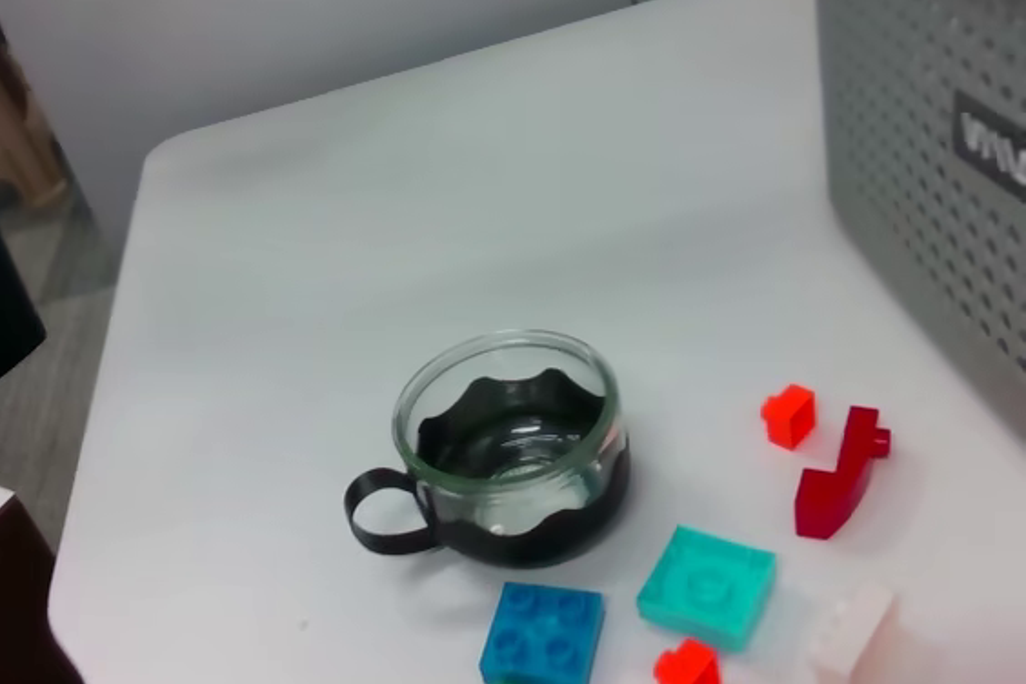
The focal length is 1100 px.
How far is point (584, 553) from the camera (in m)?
0.37
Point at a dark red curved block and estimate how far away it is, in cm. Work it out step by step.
Pixel: (830, 497)
Edge pixels: (800, 533), (878, 416)
Span in the image = sqrt((878 - 800)^2 + (533 - 416)^2) = 141 px
Physical span ≈ 4.8 cm
Depth = focal length * physical span / span in the image = 1100 * 4.8 / 141 = 37.4 cm
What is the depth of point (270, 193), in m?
0.62
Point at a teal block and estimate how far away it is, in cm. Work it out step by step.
Pixel: (708, 586)
Edge pixels: (656, 567), (763, 607)
Span in the image = sqrt((763 - 656)^2 + (607 - 567)^2) = 114 px
Physical span ≈ 3.3 cm
Depth = focal length * physical span / span in the image = 1100 * 3.3 / 114 = 31.8 cm
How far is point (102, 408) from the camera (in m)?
0.50
